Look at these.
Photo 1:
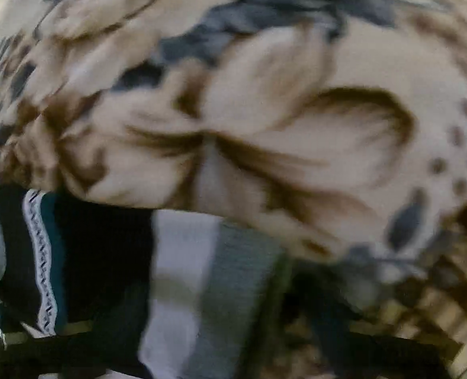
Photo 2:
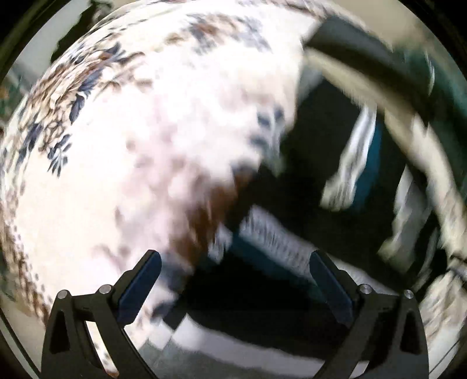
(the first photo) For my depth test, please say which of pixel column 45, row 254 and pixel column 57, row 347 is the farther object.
pixel column 45, row 254
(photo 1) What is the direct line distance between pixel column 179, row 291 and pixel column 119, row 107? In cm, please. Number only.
6.1
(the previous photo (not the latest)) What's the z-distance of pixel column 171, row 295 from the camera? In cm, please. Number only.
7.1
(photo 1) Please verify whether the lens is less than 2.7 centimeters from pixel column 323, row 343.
nope
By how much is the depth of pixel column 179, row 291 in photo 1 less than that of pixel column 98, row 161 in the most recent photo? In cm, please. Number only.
7.4
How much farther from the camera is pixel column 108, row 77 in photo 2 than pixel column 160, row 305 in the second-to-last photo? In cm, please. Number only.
9.7
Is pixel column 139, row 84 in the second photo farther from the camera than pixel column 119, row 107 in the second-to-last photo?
yep
